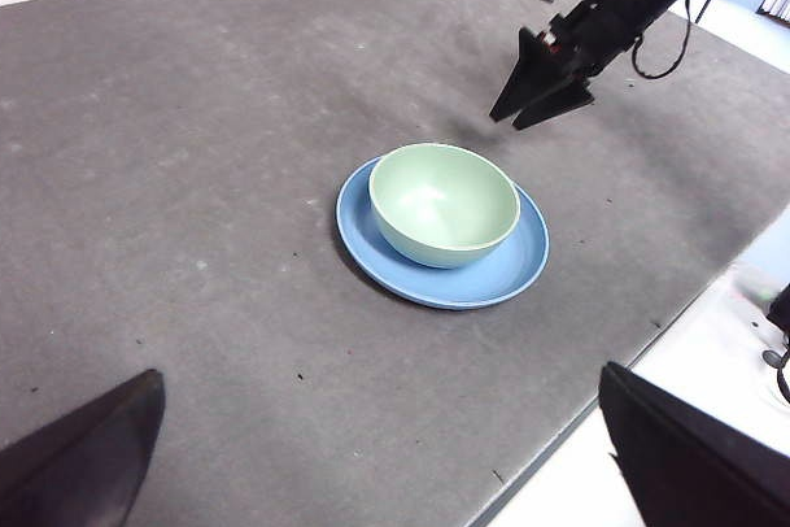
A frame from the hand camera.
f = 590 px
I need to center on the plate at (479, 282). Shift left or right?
The plate at (479, 282)? right.
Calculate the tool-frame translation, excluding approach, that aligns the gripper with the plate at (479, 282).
You'd move 83mm to the right and 147mm down.
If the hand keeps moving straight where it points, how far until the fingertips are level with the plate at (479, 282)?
Looks like 372mm.
